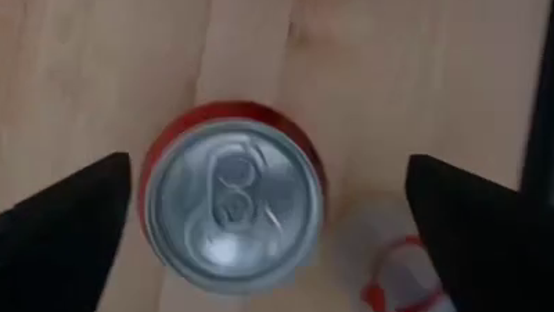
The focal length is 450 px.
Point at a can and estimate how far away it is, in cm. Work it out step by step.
Pixel: (233, 185)
Edges: (220, 291), (243, 101)
Apparent size = √((243 − 220)² + (291 − 101)²) = 191 px
Real size ≈ 6.0 cm
Depth = focal length × real size / apparent size = 450 × 6.0 / 191 = 14.1 cm
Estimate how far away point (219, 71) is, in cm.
25.8
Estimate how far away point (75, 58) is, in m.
0.256
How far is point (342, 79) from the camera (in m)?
0.260
